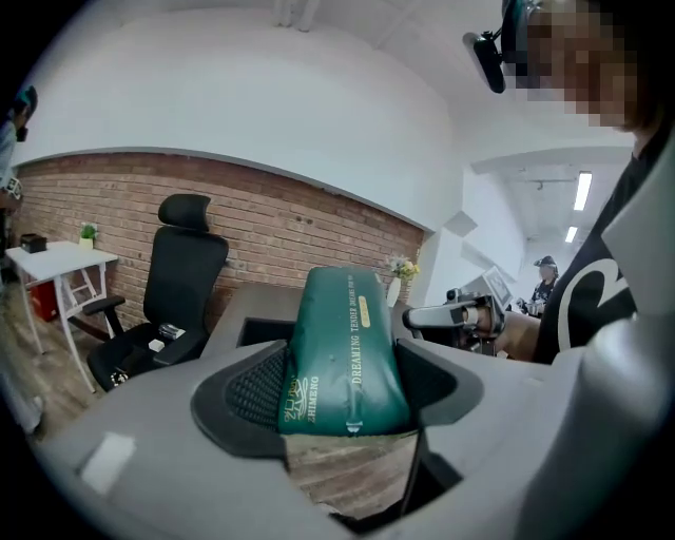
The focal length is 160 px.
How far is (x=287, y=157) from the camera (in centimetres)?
74.0

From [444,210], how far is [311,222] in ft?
3.713

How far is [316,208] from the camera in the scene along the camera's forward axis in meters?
0.985

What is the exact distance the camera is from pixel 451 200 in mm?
1123

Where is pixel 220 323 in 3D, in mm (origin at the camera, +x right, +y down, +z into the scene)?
(-394, 184, 442)

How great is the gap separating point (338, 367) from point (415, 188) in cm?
134.2

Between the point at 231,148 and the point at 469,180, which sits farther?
the point at 469,180

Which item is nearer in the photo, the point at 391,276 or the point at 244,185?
the point at 244,185

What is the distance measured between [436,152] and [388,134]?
548mm

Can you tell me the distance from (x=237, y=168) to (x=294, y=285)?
2.665 feet

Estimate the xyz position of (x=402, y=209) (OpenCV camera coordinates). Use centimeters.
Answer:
(45.9, -42.9, 107.2)

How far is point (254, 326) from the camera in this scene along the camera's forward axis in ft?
1.232

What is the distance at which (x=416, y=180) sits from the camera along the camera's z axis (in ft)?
3.526

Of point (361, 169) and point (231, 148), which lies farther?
point (361, 169)

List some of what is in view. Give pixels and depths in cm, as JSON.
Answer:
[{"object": "packet", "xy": [343, 348], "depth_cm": 8.4}]

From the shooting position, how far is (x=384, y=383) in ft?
0.231

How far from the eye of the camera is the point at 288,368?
0.079 m

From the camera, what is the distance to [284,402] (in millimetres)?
65
